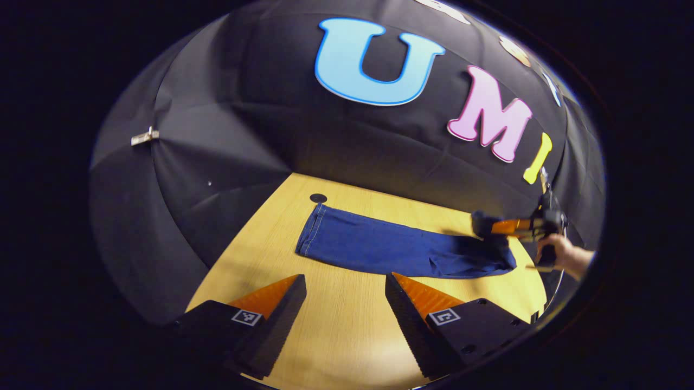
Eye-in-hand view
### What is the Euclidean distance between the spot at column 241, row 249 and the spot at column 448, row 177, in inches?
roughly 25.8 in

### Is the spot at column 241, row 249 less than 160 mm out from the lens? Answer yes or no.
no

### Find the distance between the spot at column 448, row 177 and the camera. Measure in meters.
It's about 0.529 m away.

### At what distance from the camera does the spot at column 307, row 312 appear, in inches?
That's 8.9 in.

